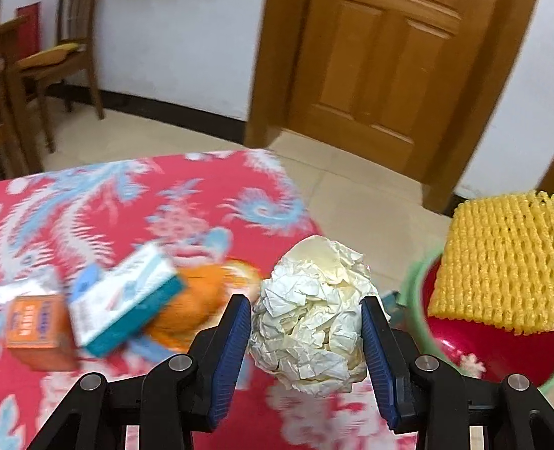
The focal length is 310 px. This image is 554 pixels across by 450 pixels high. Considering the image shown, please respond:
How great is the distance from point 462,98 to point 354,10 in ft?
2.03

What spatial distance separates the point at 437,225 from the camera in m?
1.25

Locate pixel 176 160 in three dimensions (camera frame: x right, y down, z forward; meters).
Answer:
(-0.135, -0.085, 0.395)

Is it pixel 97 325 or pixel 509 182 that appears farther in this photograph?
pixel 509 182

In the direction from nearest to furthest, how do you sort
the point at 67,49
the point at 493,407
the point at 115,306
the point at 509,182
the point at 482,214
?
1. the point at 493,407
2. the point at 482,214
3. the point at 115,306
4. the point at 509,182
5. the point at 67,49

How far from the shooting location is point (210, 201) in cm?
34.6

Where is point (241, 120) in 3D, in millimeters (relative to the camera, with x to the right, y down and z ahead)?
(-175, -488, 1406)

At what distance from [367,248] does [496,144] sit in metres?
0.69

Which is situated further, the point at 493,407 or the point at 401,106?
the point at 401,106

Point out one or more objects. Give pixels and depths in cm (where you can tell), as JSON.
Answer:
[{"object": "red floral cloth", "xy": [61, 200], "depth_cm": 31.3}, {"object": "orange wrapper", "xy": [198, 299], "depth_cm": 20.9}, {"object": "sleeve", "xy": [502, 266], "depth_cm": 13.5}, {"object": "orange box", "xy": [34, 327]}, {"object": "wooden door", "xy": [395, 29], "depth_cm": 108.6}]

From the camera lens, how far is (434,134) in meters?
1.29

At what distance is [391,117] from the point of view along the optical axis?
135.0cm

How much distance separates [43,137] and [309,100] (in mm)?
1482

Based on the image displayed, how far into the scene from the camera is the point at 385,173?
58.01 inches

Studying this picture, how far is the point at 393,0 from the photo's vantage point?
100.7 cm

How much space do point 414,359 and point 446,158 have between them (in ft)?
4.42

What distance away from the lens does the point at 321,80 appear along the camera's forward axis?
1.39m

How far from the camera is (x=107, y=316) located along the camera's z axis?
18.2 cm
